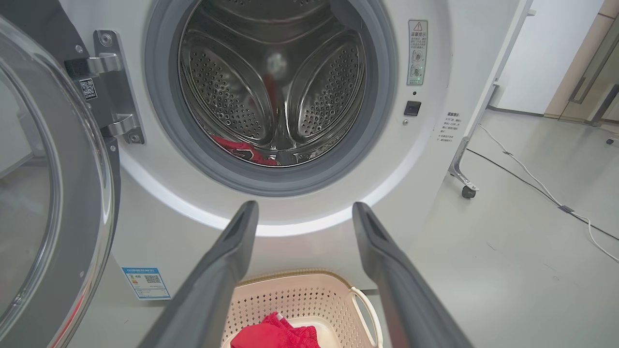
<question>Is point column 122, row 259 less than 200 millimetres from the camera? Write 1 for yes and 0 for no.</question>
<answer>0</answer>
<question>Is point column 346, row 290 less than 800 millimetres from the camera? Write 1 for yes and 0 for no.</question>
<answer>1</answer>
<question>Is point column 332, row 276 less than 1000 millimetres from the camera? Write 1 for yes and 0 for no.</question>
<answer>1</answer>
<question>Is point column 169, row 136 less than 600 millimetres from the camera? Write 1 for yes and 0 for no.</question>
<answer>1</answer>
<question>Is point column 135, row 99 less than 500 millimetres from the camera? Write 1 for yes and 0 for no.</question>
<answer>1</answer>
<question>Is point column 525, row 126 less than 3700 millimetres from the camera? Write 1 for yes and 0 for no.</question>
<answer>1</answer>
